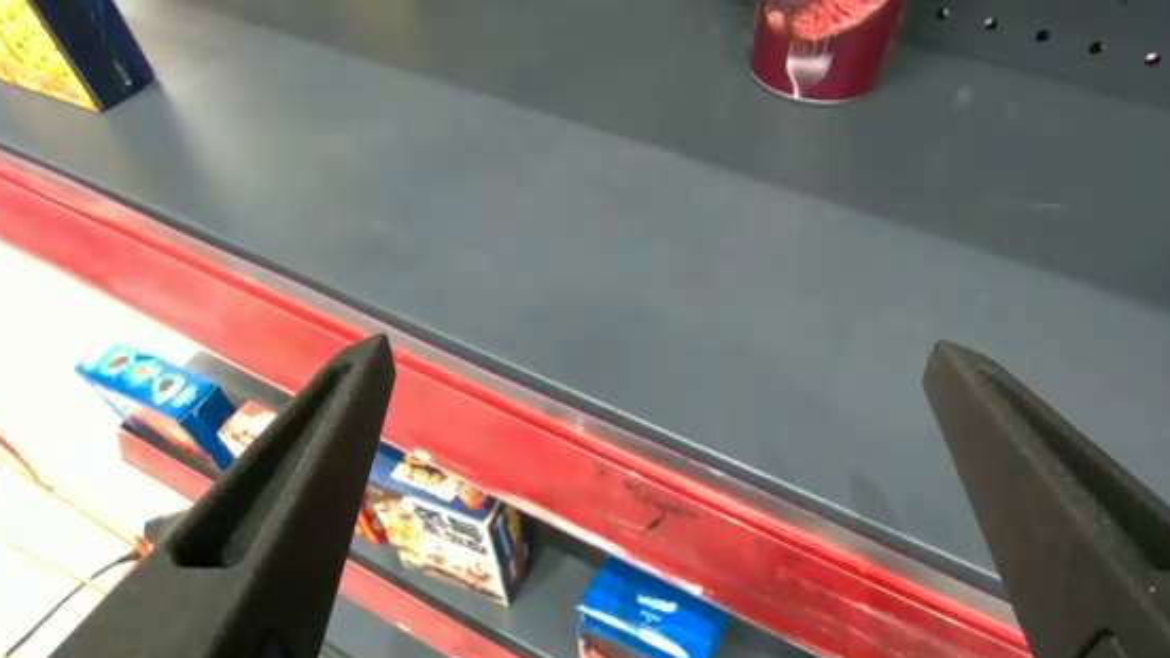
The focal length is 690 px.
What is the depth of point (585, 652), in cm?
54.3
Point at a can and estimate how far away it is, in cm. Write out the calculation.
Position in the image: (822, 39)
Opposite edges: (752, 52), (886, 52)
Size in the image = 886 - 752 = 134 px
True size ~ 6.7 cm
Depth = focal length * true size / size in the image = 690 * 6.7 / 134 = 34.5 cm
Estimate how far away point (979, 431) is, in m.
0.106
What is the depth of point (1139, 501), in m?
0.082
